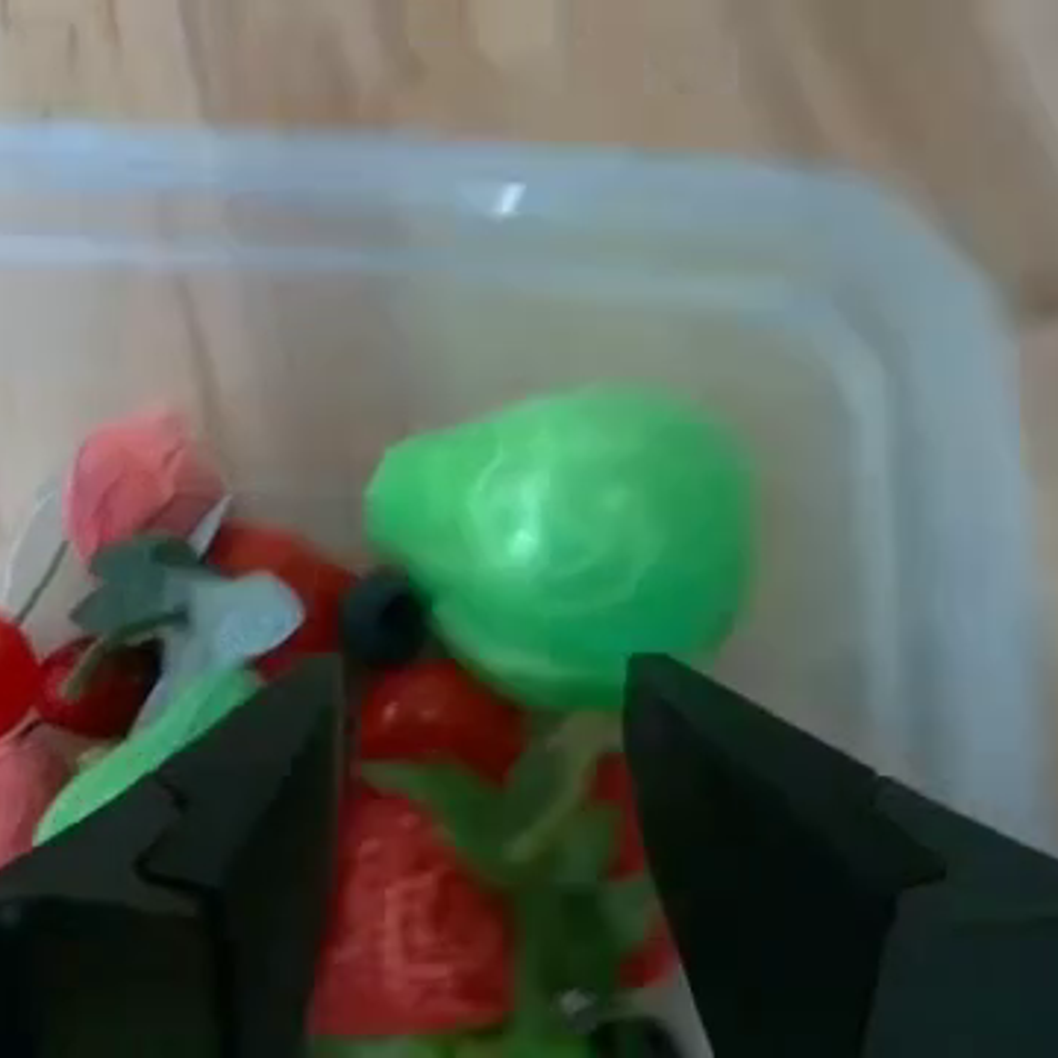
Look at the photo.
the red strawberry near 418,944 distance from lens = 12 centimeters
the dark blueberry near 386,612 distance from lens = 13 centimeters
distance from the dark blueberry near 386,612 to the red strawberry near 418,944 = 4 centimeters
